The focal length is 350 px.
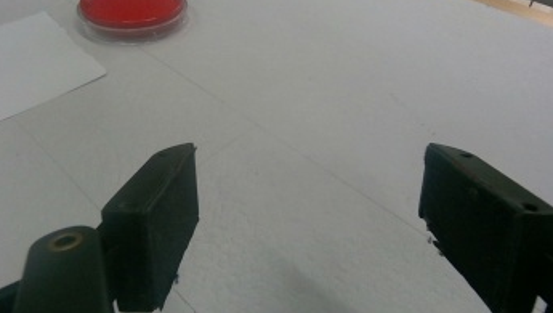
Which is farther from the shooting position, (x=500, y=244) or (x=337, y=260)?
(x=337, y=260)

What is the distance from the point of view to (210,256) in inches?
5.82

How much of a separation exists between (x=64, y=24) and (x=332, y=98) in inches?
8.18

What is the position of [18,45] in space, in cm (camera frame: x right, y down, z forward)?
(-17.8, -7.6, 23.7)

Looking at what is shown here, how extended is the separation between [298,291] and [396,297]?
40 millimetres

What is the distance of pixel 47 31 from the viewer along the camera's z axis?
251mm

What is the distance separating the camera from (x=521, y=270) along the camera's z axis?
0.224 feet

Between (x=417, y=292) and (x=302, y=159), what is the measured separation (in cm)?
8.3

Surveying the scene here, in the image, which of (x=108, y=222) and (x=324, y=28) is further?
(x=324, y=28)

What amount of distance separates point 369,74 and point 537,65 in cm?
14.8

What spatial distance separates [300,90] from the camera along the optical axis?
229 millimetres

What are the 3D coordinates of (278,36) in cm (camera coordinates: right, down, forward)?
(0.1, -9.5, 27.2)

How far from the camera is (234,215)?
0.162 meters

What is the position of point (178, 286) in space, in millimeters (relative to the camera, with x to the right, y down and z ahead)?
(-39, 51, 139)

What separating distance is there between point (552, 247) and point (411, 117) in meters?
0.161

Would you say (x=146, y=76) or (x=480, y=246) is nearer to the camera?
(x=480, y=246)

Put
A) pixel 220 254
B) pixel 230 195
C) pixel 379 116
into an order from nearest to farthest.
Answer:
pixel 220 254 → pixel 230 195 → pixel 379 116

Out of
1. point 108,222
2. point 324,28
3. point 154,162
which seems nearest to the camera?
point 108,222

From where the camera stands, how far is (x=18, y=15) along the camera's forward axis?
0.264 meters

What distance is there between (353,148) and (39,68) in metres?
0.205

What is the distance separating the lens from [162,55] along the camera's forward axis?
243 mm

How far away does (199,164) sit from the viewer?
0.592ft

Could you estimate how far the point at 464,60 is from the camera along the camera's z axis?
27.1 centimetres
